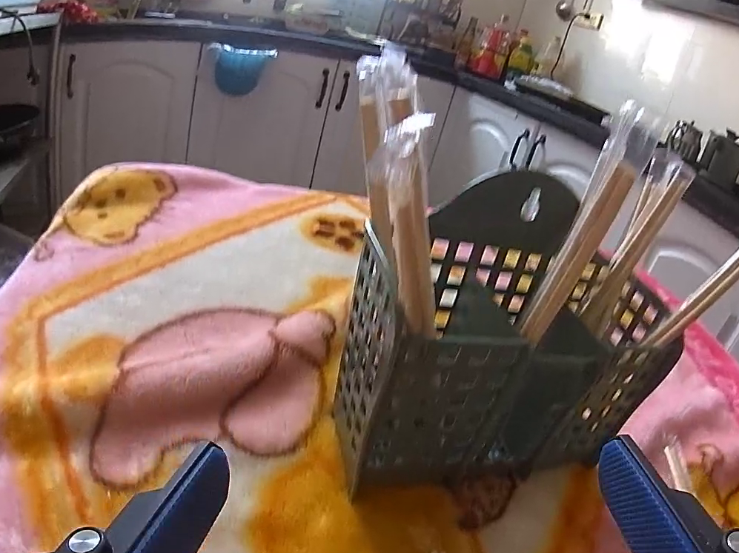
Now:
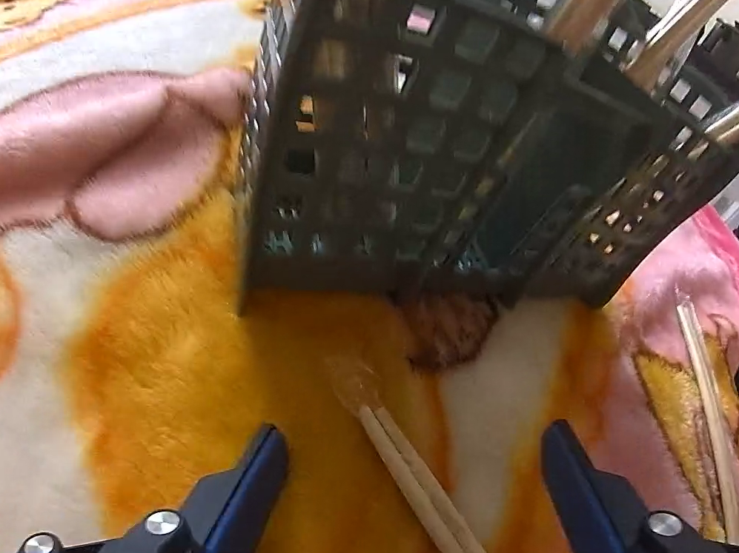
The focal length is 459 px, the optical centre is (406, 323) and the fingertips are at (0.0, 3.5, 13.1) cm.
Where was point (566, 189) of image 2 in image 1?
[549, 407]
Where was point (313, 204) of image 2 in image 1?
[395, 442]
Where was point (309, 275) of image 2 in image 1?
[394, 476]
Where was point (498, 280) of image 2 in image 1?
[513, 464]
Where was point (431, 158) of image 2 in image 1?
[462, 412]
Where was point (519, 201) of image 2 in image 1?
[521, 417]
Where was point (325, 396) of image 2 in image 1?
[409, 547]
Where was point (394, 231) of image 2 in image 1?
[444, 449]
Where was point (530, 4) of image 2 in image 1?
[519, 269]
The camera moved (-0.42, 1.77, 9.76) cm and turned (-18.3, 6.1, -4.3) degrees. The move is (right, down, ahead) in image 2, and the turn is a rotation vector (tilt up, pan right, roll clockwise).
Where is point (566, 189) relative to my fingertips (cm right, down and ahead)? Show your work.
In image 1: (549, 407)
Lens distortion: too large to triangulate
Estimated depth ≈ 14.1 cm
Right of the camera ≈ 5.3 cm
Down from the camera ≈ -4.5 cm
From the fingertips = (right, down, depth) - fingertips = (5.3, -4.5, 14.1) - (0.0, 3.5, 13.1) = (5.3, -8.0, 1.0) cm
Would the fingertips close on that exact spot? no
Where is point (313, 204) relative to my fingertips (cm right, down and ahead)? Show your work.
In image 1: (395, 442)
Lens distortion: too large to triangulate
Estimated depth ≈ 11.8 cm
Right of the camera ≈ -2.5 cm
Down from the camera ≈ -3.2 cm
From the fingertips = (right, down, depth) - fingertips = (-2.5, -3.2, 11.8) - (0.0, 3.5, 13.1) = (-2.5, -6.7, -1.3) cm
Would the fingertips close on that exact spot? no
